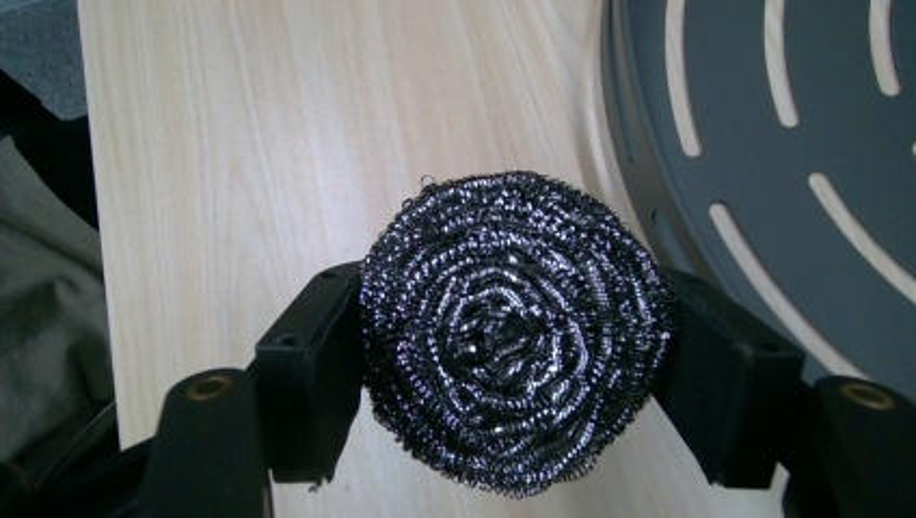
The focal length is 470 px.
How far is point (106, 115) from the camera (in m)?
0.23
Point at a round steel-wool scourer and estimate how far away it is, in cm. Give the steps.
Position in the image: (517, 301)
Opposite edges: (410, 450), (602, 205)
Apparent size = √((602 − 410)² + (450 − 205)²) = 311 px
Physical size ≈ 4.8 cm
Depth = focal length × physical size ÷ apparent size = 470 × 4.8 ÷ 311 = 7.3 cm
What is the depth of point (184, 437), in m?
0.06
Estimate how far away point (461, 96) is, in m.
0.21
